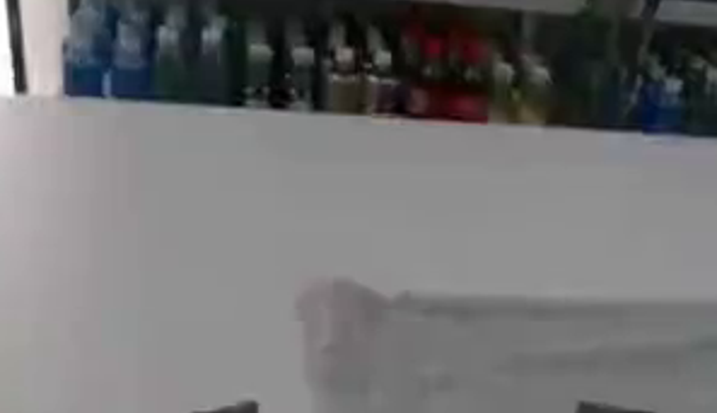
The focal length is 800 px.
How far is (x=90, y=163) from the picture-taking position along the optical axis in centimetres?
51.1

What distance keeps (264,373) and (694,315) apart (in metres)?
0.246

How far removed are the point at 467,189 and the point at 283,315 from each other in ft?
0.623

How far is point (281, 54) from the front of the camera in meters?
1.387

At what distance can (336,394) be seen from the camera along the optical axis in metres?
0.358

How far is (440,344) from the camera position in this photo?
0.397m

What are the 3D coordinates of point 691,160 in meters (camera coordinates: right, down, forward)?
(0.266, -0.036, 0.631)

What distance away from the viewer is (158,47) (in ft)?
4.326

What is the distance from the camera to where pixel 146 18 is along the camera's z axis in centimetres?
141.0

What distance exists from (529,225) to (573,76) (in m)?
1.017

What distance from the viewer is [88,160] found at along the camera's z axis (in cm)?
51.4

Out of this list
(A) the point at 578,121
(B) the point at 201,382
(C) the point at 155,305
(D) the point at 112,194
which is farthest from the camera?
(A) the point at 578,121

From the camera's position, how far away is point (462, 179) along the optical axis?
0.554m

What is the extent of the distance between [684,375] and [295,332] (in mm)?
197

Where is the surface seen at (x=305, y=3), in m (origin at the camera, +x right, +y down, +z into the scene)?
(-0.101, -0.384, 1.524)

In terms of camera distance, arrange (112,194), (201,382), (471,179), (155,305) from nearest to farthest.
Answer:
1. (201,382)
2. (155,305)
3. (112,194)
4. (471,179)

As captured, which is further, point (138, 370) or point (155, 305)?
point (155, 305)

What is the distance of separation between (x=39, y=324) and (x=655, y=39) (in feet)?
4.982

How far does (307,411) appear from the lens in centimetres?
34.7

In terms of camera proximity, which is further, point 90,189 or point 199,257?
point 90,189

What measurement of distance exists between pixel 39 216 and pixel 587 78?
3.778ft

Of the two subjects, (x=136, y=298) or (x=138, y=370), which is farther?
(x=136, y=298)

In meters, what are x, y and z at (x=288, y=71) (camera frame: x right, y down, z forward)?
(-0.120, -0.231, 1.377)
